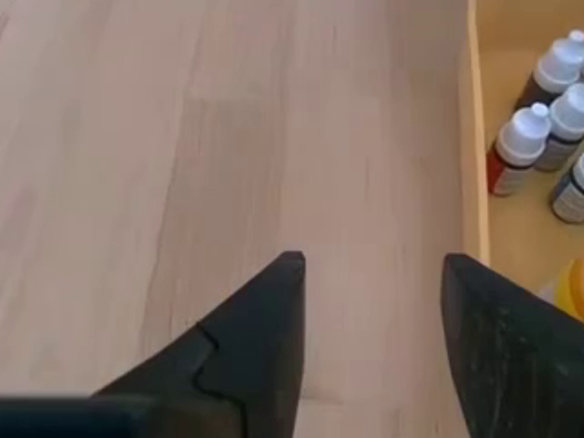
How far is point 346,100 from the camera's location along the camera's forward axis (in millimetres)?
270

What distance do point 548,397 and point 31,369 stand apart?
186 millimetres

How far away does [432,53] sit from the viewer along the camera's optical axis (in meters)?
0.286

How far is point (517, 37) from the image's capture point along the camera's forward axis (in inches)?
10.41

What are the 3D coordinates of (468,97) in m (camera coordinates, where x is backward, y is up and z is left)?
(-0.223, 0.047, -0.068)

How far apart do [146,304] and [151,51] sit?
0.127m

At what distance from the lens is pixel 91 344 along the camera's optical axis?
214mm

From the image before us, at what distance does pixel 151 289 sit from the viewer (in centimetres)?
22.4

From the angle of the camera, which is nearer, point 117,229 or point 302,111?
point 117,229

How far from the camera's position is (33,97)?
0.266 metres

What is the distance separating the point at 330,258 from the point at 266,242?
0.026m

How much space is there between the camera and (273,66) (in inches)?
10.98

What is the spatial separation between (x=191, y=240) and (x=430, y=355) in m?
0.100

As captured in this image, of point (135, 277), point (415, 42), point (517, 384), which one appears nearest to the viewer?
point (517, 384)

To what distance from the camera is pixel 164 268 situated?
22.8 centimetres

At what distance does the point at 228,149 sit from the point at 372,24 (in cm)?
10.5

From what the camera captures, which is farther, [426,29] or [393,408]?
[426,29]

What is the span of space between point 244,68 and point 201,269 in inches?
4.10

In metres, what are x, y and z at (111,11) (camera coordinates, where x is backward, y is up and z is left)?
(-0.293, 0.103, 0.089)

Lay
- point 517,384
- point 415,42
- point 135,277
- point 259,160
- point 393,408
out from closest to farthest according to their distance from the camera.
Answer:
point 517,384
point 393,408
point 135,277
point 259,160
point 415,42

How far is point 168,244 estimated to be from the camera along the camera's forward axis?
0.764 feet

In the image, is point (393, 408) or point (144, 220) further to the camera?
point (144, 220)

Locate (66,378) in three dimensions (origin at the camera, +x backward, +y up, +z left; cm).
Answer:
(-20.8, -5.5, 7.7)
